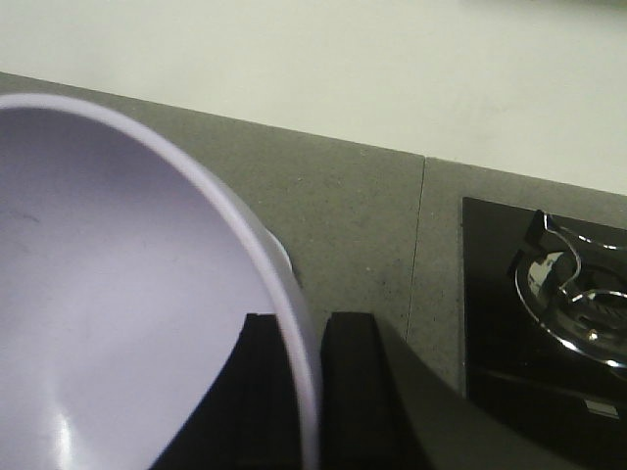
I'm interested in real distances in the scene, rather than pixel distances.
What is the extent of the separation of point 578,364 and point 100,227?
51.0cm

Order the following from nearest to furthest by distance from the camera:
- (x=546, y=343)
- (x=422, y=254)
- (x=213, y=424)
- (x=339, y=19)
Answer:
(x=213, y=424) → (x=546, y=343) → (x=422, y=254) → (x=339, y=19)

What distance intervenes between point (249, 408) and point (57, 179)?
0.094 meters

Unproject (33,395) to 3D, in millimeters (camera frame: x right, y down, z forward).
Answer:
(-89, 57, 157)

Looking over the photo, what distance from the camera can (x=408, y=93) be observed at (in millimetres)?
761

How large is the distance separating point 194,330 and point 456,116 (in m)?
0.693

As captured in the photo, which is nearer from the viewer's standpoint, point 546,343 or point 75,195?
point 75,195

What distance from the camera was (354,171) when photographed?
75.7 cm

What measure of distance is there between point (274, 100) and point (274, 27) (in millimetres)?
118

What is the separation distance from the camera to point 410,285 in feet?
1.885

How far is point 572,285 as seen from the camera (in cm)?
52.3

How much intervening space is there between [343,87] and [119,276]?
0.671 metres

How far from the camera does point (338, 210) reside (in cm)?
67.6

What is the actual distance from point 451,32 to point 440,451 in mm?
723

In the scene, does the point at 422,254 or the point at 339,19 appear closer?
the point at 422,254

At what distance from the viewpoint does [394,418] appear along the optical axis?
0.253 feet

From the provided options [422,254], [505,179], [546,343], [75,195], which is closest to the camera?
[75,195]

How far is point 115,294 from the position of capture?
159mm

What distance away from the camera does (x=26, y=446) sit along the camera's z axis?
0.497 feet

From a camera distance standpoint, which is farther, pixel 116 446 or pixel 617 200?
pixel 617 200

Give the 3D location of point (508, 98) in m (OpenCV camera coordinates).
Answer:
(0.293, -0.181, 0.731)

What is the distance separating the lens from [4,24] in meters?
0.846

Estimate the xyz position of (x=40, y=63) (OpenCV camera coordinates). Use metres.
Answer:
(-0.488, -0.280, 0.877)
